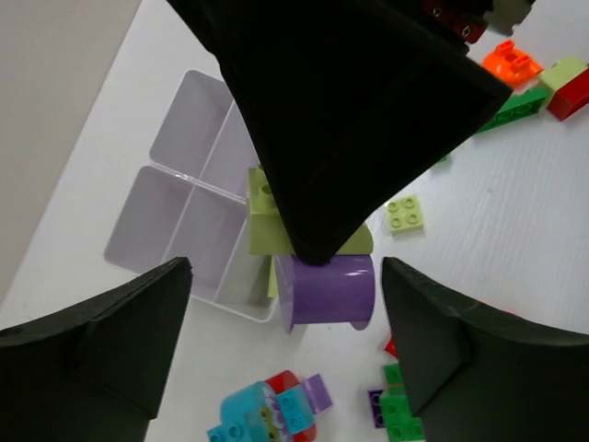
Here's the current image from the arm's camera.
one word, left or right: which side of the green brick at pixel 567,68 is the green lego at pixel 403,211 on in the picture?
=> left
The green brick at pixel 567,68 doesn't move. Which direction in the frame, up or down, does the green lego at pixel 403,211 have to travel to reach it?
=> up
